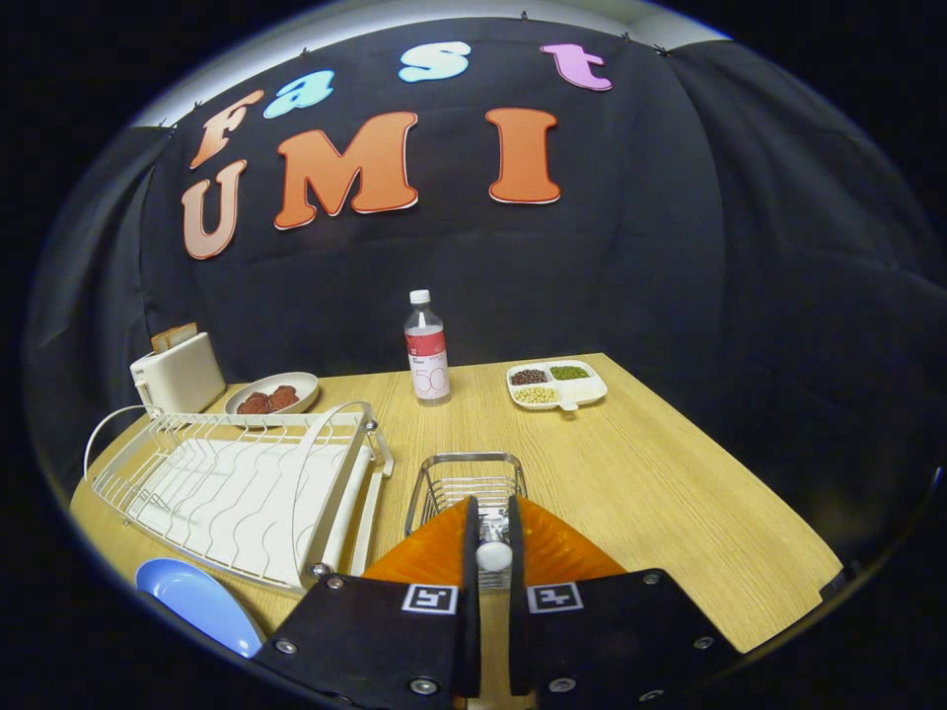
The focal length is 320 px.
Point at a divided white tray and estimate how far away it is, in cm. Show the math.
Position in the image: (556, 385)
Opposite edges: (507, 385), (606, 385)
Size in the image = 606 - 507 = 99 px
Actual size ≈ 15.6 cm
Distance from the camera = focal length · actual size / size in the image = 320 · 15.6 / 99 = 50.4 cm
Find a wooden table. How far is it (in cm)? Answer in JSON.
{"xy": [688, 492], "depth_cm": 25.5}
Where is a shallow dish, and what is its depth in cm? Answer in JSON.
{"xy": [274, 392], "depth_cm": 51.5}
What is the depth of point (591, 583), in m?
0.07
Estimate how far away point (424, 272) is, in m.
0.64
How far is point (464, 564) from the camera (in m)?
0.09
